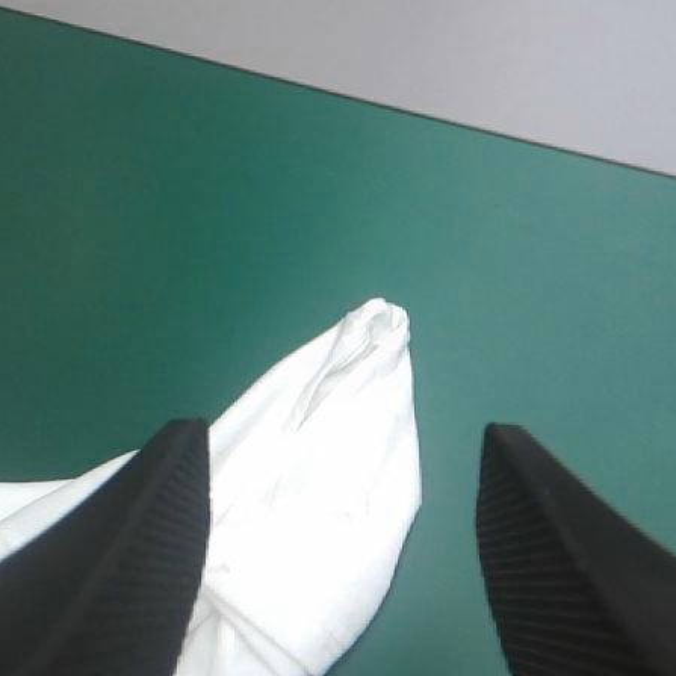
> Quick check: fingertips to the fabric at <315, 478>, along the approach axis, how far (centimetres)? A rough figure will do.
Close to 16 centimetres.
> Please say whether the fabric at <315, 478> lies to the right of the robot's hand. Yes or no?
no
